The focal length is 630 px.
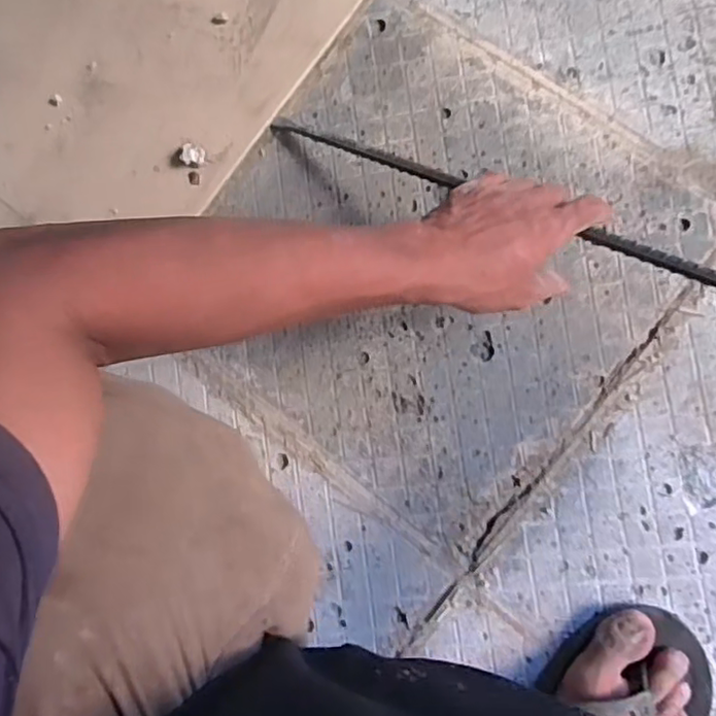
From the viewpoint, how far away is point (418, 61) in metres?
0.594

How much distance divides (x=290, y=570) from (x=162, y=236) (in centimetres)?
15.8

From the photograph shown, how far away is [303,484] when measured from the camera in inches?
22.90

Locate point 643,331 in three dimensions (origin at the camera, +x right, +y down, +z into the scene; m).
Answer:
(0.240, -0.024, 0.575)

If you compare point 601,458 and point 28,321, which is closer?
point 28,321

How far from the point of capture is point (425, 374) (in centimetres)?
58.3

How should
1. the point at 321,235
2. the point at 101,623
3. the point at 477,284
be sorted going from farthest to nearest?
the point at 477,284, the point at 321,235, the point at 101,623

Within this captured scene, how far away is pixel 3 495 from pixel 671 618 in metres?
0.538

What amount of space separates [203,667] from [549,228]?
1.080 ft

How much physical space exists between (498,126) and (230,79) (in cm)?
25.7

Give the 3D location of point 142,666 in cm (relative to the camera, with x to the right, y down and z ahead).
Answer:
(-8.2, 11.6, 23.4)

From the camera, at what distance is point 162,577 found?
232mm

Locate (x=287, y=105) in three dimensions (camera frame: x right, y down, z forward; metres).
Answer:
(-0.070, -0.242, 0.591)

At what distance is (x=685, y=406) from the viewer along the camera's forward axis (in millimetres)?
568

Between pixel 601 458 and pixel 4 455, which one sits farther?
pixel 601 458

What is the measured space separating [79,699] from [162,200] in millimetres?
466

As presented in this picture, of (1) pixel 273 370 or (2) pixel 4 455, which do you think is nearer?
(2) pixel 4 455

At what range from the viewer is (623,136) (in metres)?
0.581

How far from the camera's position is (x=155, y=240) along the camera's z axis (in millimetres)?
255

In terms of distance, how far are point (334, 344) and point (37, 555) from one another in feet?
1.389

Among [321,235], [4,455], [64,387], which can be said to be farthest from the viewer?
[321,235]

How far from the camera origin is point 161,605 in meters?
0.233

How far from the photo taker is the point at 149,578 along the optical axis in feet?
0.747
